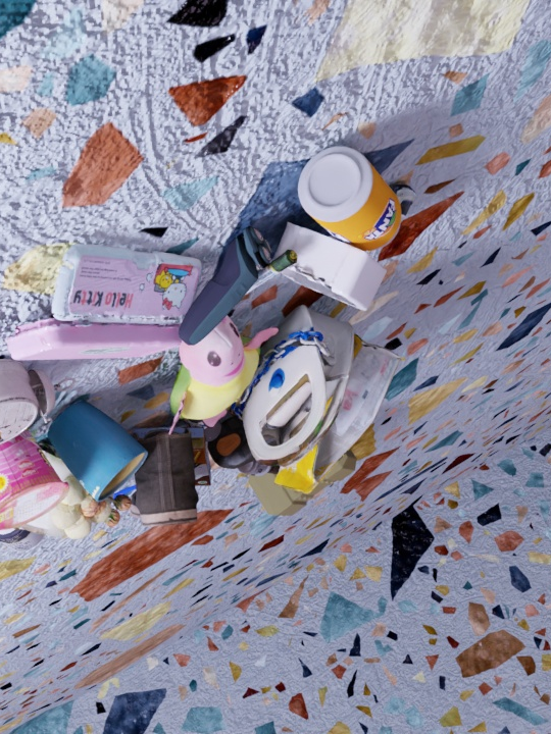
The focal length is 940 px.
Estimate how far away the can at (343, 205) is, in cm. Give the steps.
Edges: (313, 156), (385, 244)
True span ≈ 12.1 cm
Span in pixels = sqrt((385 - 313)^2 + (244 - 156)^2) = 114 px
Distance = focal length * true span / span in pixels = 940 * 12.1 / 114 = 99.8 cm
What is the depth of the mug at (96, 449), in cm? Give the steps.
Edges: (58, 413), (127, 480)
True span ≈ 11.7 cm
Span in pixels = sqrt((127 - 58)^2 + (480 - 413)^2) = 96 px
Distance = focal length * true span / span in pixels = 940 * 11.7 / 96 = 114.6 cm
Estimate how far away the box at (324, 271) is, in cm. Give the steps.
Edges: (279, 244), (379, 287)
True span ≈ 12.2 cm
Span in pixels = sqrt((379 - 279)^2 + (287 - 244)^2) = 109 px
Distance = focal length * true span / span in pixels = 940 * 12.2 / 109 = 105.2 cm
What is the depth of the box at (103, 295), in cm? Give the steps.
Edges: (7, 341), (182, 341)
True span ≈ 17.6 cm
Span in pixels = 182 - 7 = 175 px
Distance = focal length * true span / span in pixels = 940 * 17.6 / 175 = 94.5 cm
